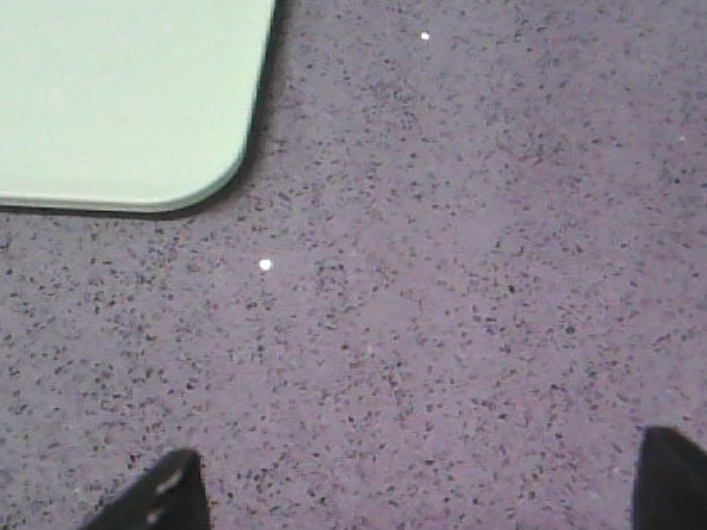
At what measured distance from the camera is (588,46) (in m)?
0.381

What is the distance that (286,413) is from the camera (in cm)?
28.7

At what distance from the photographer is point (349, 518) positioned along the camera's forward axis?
0.265 metres

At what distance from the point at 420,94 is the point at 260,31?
0.078 meters

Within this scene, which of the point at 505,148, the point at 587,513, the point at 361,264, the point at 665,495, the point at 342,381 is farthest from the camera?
the point at 505,148

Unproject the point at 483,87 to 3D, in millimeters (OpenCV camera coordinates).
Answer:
(58, -79, 370)

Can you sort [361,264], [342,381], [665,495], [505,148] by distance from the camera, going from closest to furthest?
[665,495]
[342,381]
[361,264]
[505,148]

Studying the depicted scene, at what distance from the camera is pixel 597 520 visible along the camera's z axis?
260 mm

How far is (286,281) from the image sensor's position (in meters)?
0.317

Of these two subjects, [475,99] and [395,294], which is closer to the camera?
[395,294]

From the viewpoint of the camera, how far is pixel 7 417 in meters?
0.292

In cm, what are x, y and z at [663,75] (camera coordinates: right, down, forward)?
(13.9, -8.5, 36.9)

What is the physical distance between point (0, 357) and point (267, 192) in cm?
11.4

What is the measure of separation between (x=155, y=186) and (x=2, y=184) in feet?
0.197

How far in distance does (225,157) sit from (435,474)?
0.151 metres

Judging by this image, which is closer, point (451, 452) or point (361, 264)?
point (451, 452)

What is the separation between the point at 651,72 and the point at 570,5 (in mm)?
55

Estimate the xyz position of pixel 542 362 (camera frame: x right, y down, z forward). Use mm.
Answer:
(67, 35, 292)

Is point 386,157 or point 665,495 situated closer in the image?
point 665,495

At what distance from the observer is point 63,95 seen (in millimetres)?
373

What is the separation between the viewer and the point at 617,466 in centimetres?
27.0

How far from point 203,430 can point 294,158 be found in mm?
122

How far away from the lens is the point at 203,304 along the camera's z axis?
31.3 centimetres
